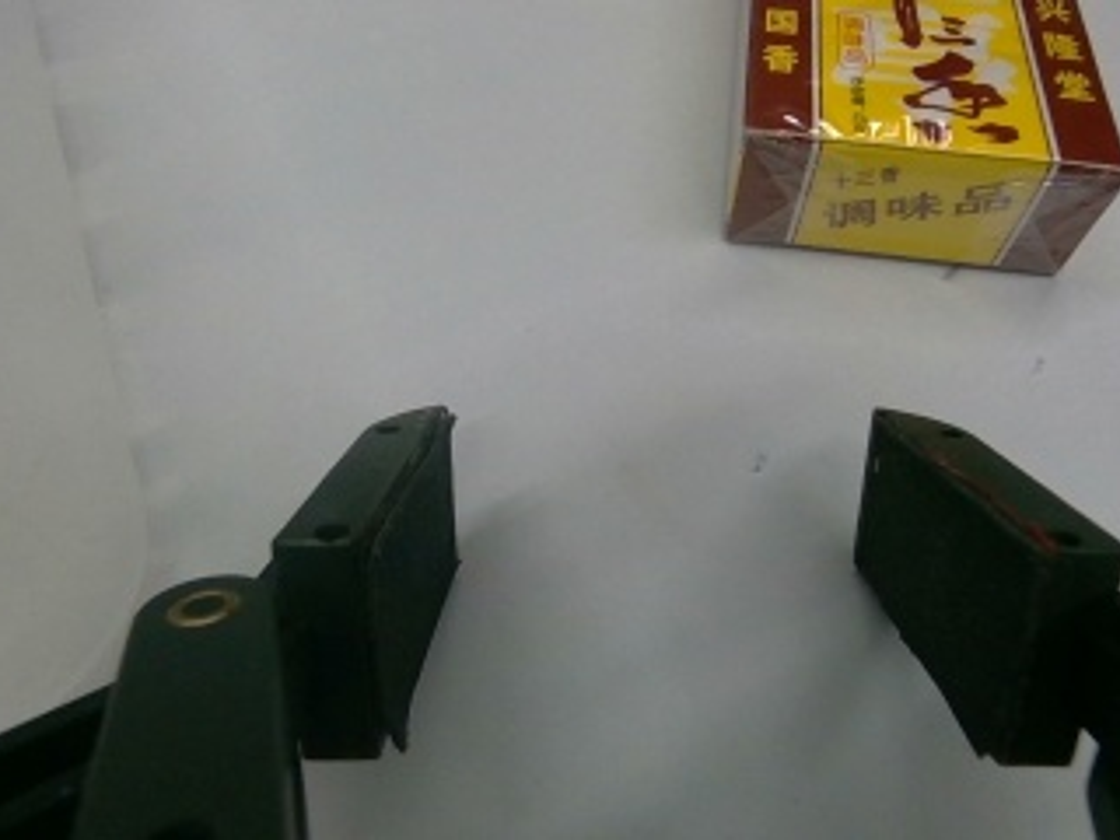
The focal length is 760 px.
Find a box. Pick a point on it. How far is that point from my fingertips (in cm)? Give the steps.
Where the fingertips would meet: pixel (649, 470), depth ≈ 11.4 cm
Box: pixel (932, 148), depth ≈ 11.6 cm
Forward = object depth − fingertip depth = 11.6 − 11.4 = 0.2 cm
Right of the fingertips ≈ 4.4 cm
Down from the fingertips ≈ -4.9 cm
Straight-line distance = √(forward² + right² + down²) = √(0.2² + 4.4² + (-4.9)²) = 6.6 cm
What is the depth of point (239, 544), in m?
0.109
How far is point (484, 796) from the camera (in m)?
0.092
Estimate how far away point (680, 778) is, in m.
0.093
